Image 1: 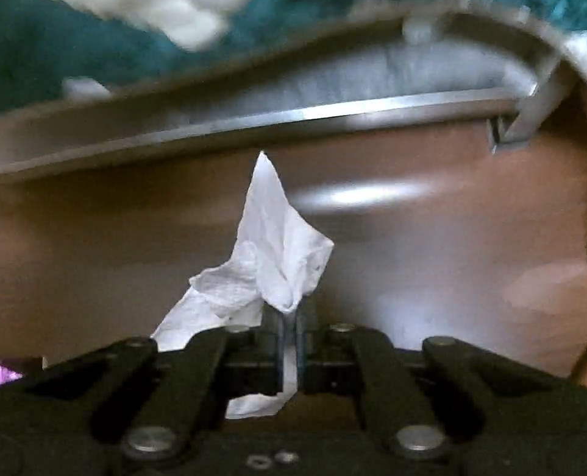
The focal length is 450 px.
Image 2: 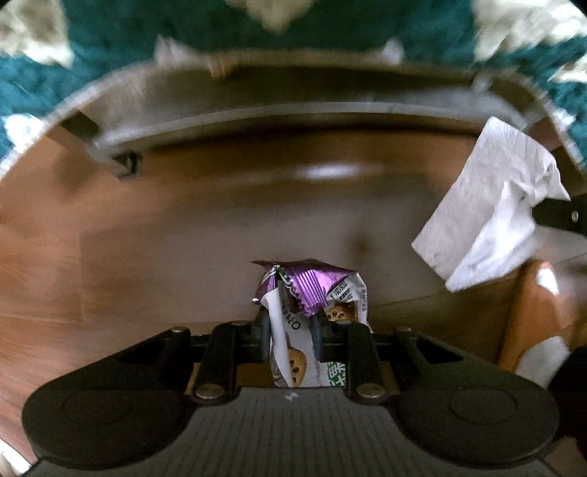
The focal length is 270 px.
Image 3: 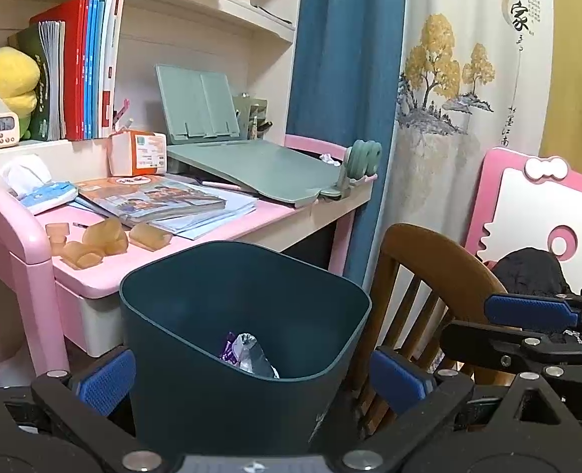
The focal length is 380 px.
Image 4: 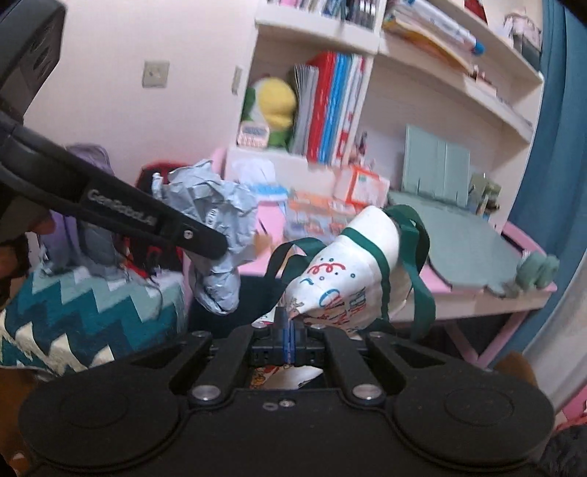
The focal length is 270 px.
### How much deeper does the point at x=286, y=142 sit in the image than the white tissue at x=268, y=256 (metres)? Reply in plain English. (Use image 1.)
0.268 meters farther.

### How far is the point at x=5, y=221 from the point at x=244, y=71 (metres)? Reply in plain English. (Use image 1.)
approx 0.333 meters

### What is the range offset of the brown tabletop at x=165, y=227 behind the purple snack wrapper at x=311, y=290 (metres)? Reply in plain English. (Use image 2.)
The brown tabletop at x=165, y=227 is 0.183 meters farther back.

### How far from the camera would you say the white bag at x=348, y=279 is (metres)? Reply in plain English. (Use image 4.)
That's 0.138 meters.

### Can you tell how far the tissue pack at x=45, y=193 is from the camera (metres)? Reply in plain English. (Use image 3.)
Approximately 0.506 meters.

